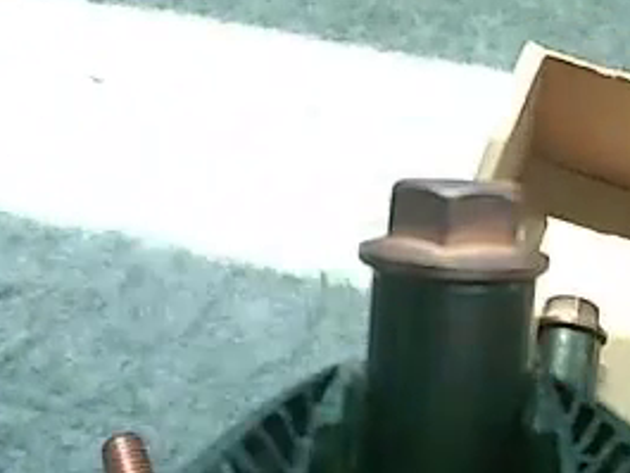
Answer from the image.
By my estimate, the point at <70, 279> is 0.291 metres from the camera.
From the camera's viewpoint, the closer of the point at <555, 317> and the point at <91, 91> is the point at <555, 317>.
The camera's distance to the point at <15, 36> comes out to 0.329 metres.
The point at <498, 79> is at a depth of 0.320 metres.
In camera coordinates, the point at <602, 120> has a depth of 0.277 metres.
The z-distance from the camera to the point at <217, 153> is 0.309 metres.
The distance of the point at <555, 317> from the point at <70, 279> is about 0.125 metres.
